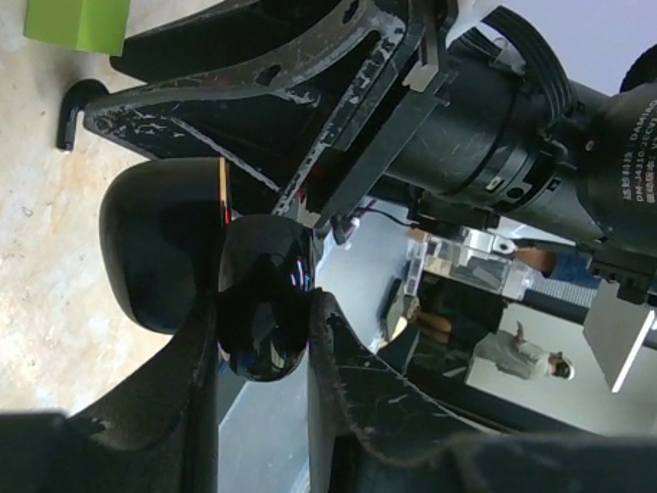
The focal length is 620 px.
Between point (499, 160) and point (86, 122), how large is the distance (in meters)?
0.149

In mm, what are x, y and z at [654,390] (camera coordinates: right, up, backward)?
(2427, -1072, -4910)

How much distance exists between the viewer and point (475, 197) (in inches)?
9.17

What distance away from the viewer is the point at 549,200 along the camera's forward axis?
0.755 ft

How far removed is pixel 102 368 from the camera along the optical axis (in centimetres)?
32.8

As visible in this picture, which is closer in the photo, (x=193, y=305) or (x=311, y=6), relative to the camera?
(x=193, y=305)

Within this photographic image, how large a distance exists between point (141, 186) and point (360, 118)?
8.1cm

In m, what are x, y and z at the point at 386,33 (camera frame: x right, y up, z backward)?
(0.015, 0.058, -0.169)

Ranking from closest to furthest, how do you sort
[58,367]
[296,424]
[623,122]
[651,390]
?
[623,122], [58,367], [296,424], [651,390]

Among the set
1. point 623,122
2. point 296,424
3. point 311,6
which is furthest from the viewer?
point 296,424

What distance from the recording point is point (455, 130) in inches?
8.34

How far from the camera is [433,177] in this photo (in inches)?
8.86

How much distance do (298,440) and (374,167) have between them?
64.3 centimetres

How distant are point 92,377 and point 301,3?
0.219 meters

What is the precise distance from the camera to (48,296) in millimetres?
268

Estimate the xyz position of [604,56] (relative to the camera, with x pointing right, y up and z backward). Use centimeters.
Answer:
(32.7, 22.7, -76.5)

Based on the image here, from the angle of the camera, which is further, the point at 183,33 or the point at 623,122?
the point at 183,33

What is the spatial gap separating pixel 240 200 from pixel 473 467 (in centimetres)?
19.8

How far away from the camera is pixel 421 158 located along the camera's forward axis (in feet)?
0.714

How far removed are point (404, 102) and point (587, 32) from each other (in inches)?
26.24

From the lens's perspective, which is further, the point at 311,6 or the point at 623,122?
the point at 311,6

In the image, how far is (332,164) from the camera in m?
0.224

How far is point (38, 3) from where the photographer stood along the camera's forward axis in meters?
0.205
